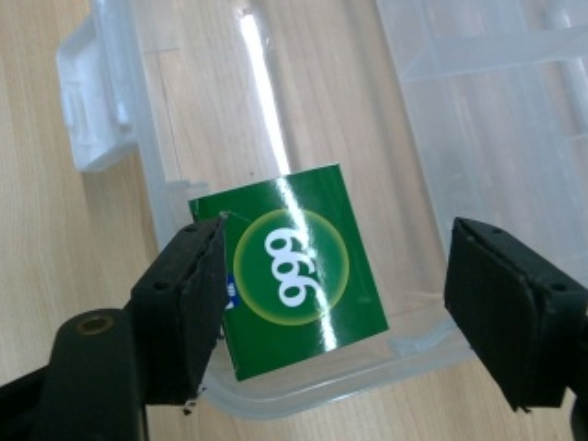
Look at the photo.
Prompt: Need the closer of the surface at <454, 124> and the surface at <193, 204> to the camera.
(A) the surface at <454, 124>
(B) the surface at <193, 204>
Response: (B)

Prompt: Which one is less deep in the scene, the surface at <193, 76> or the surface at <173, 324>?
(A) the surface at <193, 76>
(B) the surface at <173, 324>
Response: (B)

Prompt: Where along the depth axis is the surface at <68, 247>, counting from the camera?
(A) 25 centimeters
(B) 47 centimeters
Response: (A)

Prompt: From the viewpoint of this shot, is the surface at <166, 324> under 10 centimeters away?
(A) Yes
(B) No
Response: (A)

